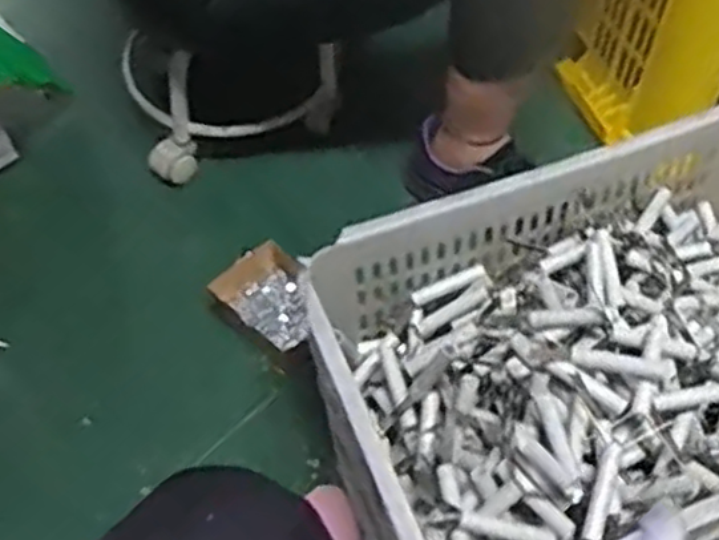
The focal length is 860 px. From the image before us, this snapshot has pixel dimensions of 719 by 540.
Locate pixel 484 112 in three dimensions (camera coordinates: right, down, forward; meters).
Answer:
(0.150, -0.188, 1.026)

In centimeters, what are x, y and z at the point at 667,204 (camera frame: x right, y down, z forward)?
(33.0, -7.1, 90.6)

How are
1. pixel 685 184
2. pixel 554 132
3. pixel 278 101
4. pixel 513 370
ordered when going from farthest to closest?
pixel 554 132 → pixel 278 101 → pixel 685 184 → pixel 513 370

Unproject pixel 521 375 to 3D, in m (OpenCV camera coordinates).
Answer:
(0.140, 0.091, 0.734)

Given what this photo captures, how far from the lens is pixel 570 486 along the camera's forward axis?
0.64 metres

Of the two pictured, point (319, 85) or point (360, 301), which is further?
point (319, 85)

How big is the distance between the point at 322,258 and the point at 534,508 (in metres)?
0.28

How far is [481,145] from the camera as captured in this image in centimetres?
106.4

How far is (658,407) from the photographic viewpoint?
0.69 metres

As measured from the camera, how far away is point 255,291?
1090 millimetres

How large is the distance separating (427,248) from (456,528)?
26.3 centimetres

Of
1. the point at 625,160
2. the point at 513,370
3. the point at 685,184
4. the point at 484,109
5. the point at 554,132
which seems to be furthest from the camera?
the point at 554,132

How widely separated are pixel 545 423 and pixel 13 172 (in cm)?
86.9

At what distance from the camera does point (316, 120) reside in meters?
1.24

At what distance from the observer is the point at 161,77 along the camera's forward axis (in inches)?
47.62

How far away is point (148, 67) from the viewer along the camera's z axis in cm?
121.0

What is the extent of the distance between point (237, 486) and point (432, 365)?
33.5 centimetres

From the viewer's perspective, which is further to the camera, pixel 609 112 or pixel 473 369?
pixel 609 112

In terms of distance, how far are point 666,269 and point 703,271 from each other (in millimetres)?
39

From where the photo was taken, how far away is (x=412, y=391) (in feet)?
2.55

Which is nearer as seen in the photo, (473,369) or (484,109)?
(473,369)

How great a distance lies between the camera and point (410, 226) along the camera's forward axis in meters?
0.78

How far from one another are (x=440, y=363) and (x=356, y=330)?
135 mm
